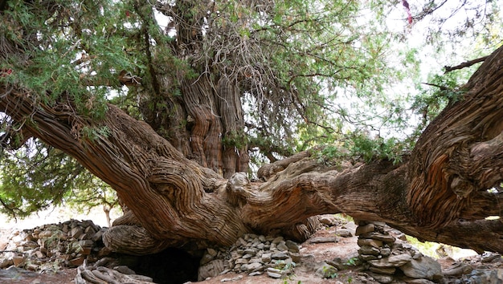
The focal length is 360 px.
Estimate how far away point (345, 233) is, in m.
7.359
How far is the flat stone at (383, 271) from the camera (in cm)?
477.3
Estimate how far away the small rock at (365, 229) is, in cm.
548.4
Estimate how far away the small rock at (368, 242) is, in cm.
520.3
